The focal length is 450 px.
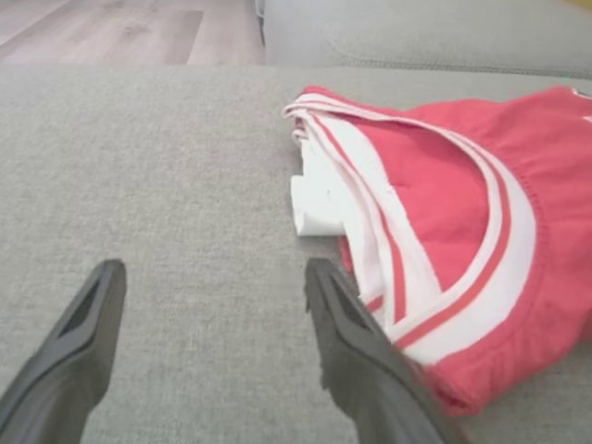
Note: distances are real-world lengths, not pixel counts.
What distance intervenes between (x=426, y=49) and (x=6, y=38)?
1679 millimetres

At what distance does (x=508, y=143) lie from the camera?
24.0cm

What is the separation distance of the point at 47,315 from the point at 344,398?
12.6 cm

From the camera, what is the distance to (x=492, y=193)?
0.205 meters

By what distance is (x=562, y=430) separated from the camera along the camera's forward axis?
6.28 inches

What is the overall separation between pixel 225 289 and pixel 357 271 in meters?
0.051

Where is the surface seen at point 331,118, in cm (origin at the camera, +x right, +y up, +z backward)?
(1.8, 5.5, -25.0)

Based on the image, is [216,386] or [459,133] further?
[459,133]

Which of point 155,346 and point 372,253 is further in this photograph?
point 372,253

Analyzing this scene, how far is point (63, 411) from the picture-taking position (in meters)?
0.066

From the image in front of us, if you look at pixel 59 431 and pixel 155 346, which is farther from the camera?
pixel 155 346

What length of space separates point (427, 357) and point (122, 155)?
0.191 metres

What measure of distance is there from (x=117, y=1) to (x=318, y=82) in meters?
2.306

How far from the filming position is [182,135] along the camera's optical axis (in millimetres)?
274

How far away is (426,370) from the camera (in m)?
0.144

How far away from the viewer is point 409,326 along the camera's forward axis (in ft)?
0.507

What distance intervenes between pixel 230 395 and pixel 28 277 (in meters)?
0.098

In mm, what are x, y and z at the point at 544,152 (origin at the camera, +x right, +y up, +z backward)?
(113, 32, -232)

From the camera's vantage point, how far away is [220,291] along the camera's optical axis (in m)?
0.179

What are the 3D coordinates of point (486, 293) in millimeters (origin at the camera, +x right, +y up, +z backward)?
(63, -24, -166)

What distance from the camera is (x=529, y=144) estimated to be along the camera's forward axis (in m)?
0.237

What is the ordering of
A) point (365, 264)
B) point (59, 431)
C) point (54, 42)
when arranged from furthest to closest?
1. point (54, 42)
2. point (365, 264)
3. point (59, 431)

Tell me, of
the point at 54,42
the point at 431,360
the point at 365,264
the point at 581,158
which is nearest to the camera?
the point at 431,360
